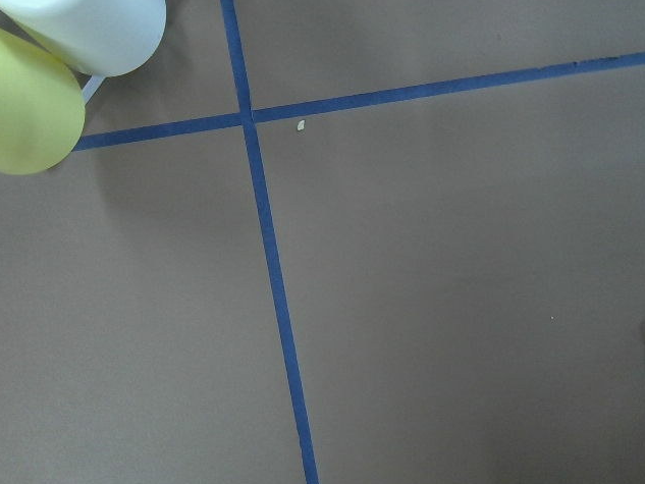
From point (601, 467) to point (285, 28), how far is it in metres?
0.448

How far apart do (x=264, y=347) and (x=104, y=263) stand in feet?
0.454

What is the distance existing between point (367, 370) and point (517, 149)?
215mm

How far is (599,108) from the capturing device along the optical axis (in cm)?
38.6

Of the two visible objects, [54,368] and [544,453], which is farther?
[544,453]

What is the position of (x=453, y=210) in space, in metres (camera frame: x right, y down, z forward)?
(0.105, -0.025, 0.381)

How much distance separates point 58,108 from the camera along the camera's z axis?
25.2cm

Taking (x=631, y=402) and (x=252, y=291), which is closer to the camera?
(x=252, y=291)

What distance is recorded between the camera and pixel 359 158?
373mm

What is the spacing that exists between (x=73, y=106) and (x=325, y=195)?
0.181m

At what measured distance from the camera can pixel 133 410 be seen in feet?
1.209

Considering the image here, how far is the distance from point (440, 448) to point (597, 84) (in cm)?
32.5

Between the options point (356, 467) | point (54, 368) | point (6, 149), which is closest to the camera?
point (6, 149)

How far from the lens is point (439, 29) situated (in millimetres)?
372

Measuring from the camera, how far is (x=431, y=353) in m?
0.386

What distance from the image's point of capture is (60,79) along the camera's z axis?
257 millimetres

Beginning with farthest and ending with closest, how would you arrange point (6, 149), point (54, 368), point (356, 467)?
point (356, 467) > point (54, 368) > point (6, 149)

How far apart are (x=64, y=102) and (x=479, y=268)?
1.024 feet

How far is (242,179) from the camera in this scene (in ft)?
1.201

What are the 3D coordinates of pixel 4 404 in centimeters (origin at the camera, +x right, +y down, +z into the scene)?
(-24.3, 12.4, 36.0)

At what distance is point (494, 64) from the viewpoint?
37.7cm

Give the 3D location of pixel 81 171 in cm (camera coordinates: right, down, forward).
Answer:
(-18.1, -5.3, 35.6)

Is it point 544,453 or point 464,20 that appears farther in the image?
point 544,453
